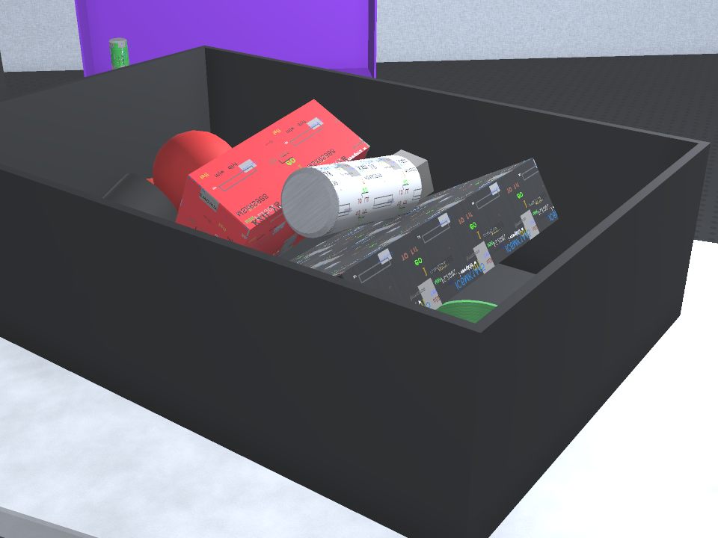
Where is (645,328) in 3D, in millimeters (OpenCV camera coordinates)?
(241, 50, 797)

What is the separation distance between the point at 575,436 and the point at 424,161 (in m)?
0.28

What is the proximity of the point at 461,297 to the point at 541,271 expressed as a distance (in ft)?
1.07

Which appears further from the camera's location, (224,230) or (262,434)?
(224,230)

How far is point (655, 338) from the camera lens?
0.83m

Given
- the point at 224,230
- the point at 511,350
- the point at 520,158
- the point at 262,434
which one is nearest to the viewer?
the point at 511,350

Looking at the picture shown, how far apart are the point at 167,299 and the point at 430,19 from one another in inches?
148.39

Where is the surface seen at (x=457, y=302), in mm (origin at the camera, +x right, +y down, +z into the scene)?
(74, 25, 714)

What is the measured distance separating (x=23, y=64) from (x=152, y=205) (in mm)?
3604

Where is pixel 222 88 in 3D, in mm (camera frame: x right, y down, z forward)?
(-162, -215, 1123)

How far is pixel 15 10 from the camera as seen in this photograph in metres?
4.03

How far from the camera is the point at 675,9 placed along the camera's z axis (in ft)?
14.27

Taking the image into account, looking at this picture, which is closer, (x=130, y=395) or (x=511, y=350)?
(x=511, y=350)

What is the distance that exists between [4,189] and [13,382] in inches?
6.35

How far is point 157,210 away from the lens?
0.87 meters

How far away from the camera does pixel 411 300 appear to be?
0.66 metres

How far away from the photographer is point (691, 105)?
370.5 centimetres

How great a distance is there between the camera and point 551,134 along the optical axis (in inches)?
35.00

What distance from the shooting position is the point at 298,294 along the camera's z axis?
596 millimetres

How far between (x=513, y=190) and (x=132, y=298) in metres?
0.32

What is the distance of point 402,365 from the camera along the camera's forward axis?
1.854ft

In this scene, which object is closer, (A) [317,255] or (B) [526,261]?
(A) [317,255]

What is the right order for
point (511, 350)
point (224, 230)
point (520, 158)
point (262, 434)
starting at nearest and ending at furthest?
point (511, 350), point (262, 434), point (224, 230), point (520, 158)
